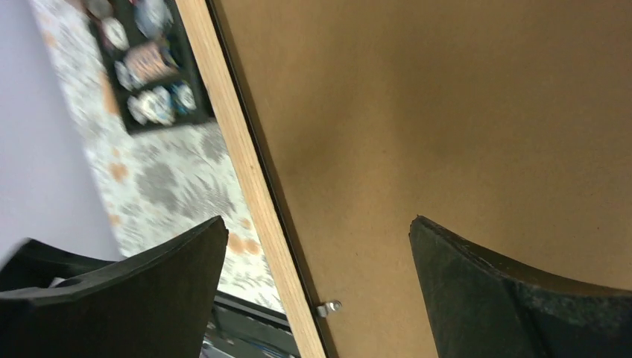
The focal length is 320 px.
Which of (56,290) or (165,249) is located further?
(165,249)

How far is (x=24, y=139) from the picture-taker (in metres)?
0.698

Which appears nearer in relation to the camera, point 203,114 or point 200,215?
point 203,114

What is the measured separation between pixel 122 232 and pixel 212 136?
0.474 metres

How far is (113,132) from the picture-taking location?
0.639 metres

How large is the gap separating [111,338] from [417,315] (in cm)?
18.7

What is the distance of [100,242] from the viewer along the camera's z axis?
822 mm

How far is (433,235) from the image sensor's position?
0.118 metres

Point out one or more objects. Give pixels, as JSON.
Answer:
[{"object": "small metal clip", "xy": [327, 306]}]

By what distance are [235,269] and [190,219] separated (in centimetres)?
12.5

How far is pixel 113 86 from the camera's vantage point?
48.7 centimetres

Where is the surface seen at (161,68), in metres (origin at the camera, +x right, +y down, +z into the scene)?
(-0.191, -0.137, 0.387)

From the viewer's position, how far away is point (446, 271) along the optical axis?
10.6cm

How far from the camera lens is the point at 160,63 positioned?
1.242 ft

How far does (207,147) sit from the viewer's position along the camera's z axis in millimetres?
491

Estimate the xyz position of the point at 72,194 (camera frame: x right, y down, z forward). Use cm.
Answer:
(-59.7, 2.8, 77.2)

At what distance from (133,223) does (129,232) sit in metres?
0.043

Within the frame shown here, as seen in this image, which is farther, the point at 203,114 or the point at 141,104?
the point at 141,104
